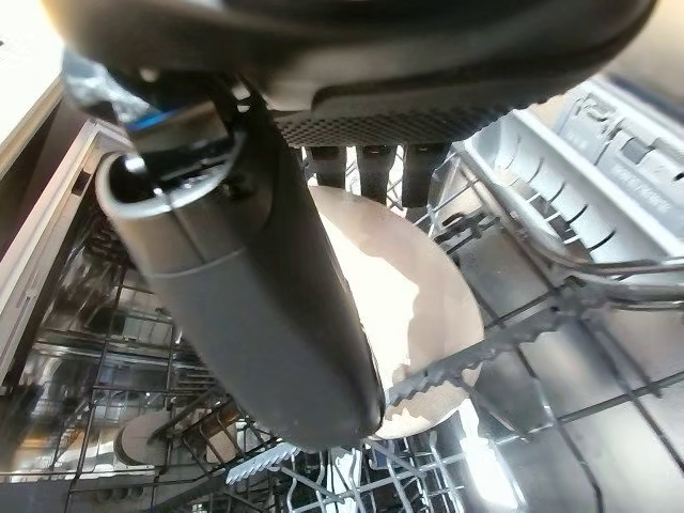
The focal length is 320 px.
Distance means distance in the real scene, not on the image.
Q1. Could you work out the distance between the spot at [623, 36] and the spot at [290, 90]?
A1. The actual distance between the spot at [623, 36] and the spot at [290, 90] is close to 4.9 centimetres.

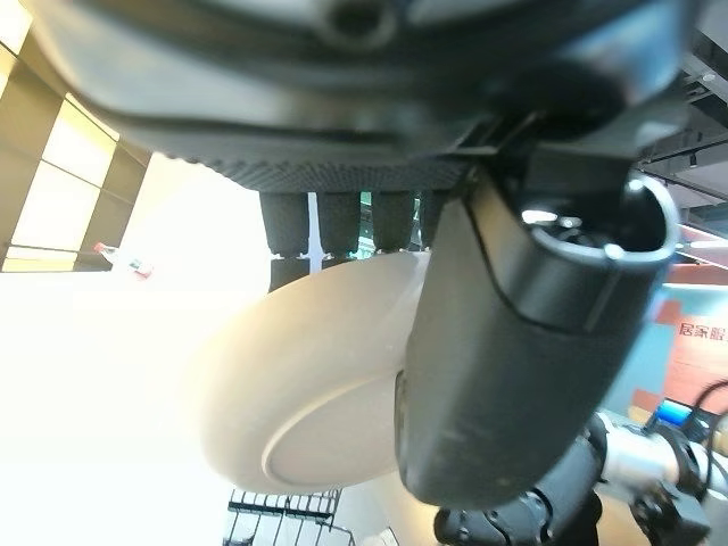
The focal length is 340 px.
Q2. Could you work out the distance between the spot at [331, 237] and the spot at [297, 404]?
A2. The actual distance between the spot at [331, 237] and the spot at [297, 404] is close to 6.7 centimetres.

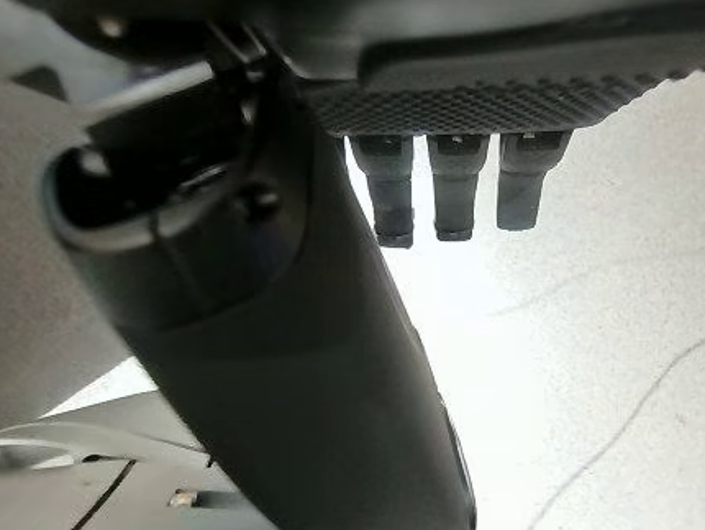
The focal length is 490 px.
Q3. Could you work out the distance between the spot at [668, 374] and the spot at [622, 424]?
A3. The actual distance between the spot at [668, 374] and the spot at [622, 424] is close to 8.1 centimetres.

